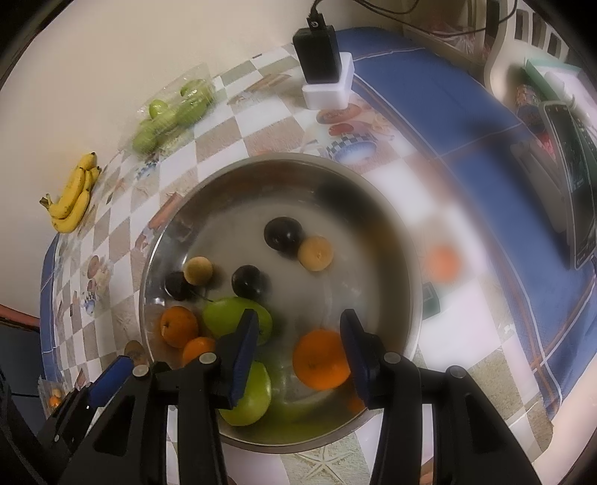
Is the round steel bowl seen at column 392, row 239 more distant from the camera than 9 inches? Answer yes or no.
no
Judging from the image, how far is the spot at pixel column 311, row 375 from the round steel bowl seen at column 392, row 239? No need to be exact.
4 inches
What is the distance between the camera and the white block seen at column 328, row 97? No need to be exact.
8 inches
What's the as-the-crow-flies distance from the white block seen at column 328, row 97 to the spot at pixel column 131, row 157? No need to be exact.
15 inches
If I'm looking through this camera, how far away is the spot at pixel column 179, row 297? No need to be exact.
7 inches
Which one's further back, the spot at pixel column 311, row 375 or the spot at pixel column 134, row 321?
the spot at pixel column 134, row 321
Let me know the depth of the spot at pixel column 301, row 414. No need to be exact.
6 inches
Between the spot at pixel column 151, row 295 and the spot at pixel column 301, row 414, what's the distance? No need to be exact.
7 inches
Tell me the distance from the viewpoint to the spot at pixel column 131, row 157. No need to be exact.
13 inches
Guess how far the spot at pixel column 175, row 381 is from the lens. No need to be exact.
3 inches
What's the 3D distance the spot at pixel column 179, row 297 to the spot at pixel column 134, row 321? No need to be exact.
4 inches
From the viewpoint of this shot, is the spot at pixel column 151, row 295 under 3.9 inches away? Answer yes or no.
no
